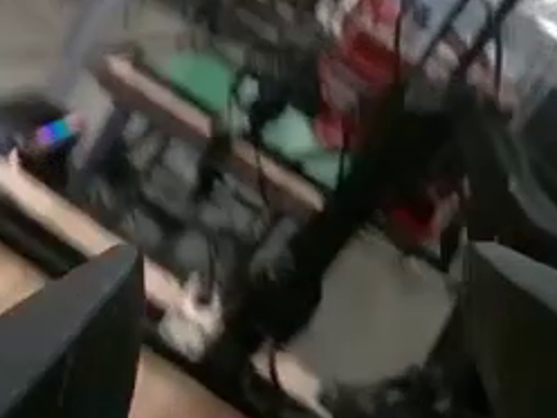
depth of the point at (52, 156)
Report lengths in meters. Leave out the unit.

2.053

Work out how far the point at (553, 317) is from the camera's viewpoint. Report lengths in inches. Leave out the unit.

3.3

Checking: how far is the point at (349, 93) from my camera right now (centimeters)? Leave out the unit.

284.4

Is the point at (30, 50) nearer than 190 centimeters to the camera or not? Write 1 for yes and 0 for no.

0

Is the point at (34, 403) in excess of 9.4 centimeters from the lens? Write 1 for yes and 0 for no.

0

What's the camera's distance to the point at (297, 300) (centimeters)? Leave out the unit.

81.0

